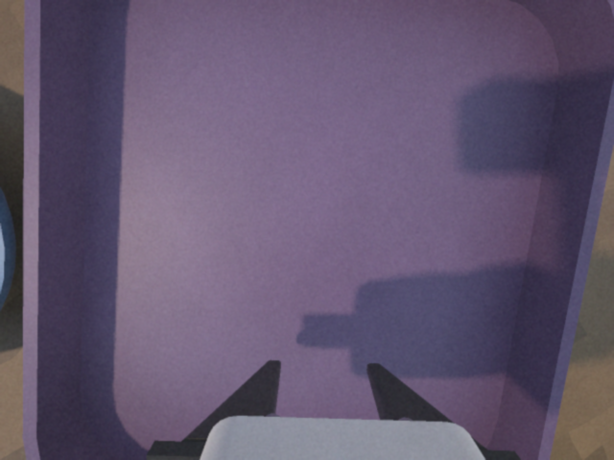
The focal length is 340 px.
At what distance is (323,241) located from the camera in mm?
162

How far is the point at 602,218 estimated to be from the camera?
17.0cm

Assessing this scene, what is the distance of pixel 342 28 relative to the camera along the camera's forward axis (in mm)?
150

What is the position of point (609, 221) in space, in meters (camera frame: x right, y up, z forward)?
(0.151, 0.004, 0.170)

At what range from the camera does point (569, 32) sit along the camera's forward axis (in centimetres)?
14.6

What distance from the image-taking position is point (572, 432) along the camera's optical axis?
18.4 centimetres

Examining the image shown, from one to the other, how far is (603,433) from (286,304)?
18.8cm

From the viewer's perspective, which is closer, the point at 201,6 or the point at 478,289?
the point at 201,6

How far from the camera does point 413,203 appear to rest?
16.1cm

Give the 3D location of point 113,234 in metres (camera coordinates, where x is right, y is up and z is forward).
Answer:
(-0.089, -0.002, 0.156)

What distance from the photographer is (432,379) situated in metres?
0.173

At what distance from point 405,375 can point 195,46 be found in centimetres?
18.3

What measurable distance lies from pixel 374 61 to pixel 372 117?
0.95 inches

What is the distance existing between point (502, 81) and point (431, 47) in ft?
0.120

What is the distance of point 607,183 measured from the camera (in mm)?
168

